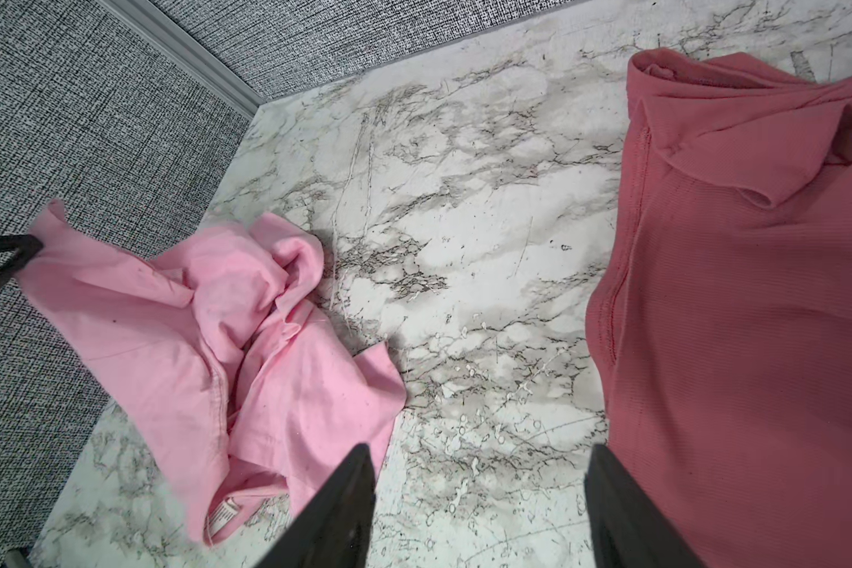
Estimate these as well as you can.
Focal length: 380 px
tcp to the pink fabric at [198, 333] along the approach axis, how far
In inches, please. approximately 10 in
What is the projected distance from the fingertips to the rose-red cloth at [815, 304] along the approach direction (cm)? approximately 7 cm
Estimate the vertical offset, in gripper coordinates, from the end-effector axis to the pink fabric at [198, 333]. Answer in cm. down by 16 cm
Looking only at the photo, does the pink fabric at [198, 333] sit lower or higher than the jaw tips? higher
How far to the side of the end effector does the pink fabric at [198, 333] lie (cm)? left by 29 cm
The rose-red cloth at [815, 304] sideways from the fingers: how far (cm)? right by 14 cm
